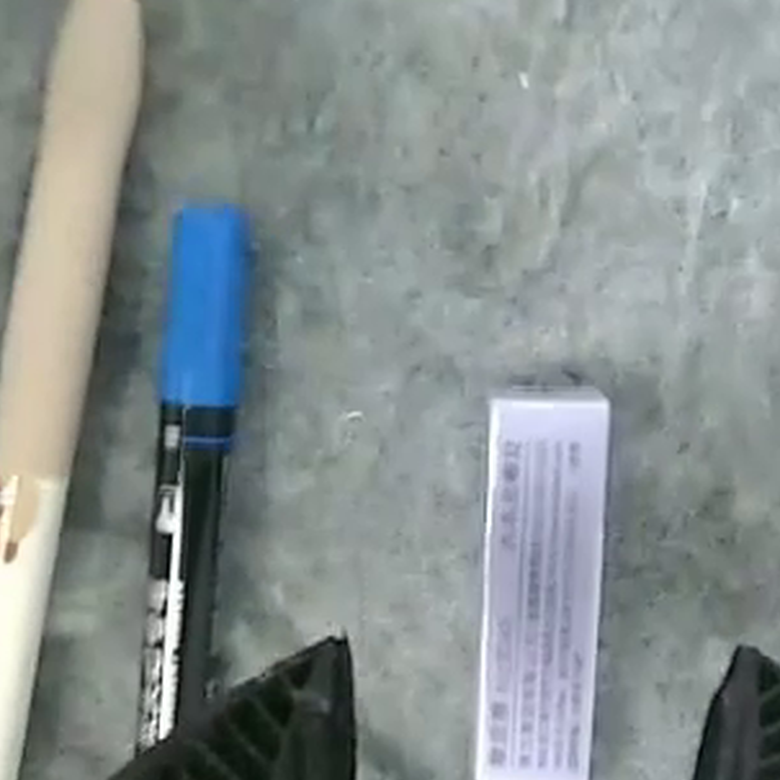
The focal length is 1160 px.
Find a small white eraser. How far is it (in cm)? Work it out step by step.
Pixel: (539, 619)
Edge pixels: (482, 615), (598, 620)
Size in pixels = √((598 - 482)² + (620 - 615)²) = 116 px
True size ≈ 1.5 cm
Distance from the camera = focal length · true size / size in pixels = 1160 · 1.5 / 116 = 15.0 cm
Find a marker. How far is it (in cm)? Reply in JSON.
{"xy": [191, 495], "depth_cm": 15.5}
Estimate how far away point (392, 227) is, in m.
0.157
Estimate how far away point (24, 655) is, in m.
0.161
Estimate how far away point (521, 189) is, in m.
0.156
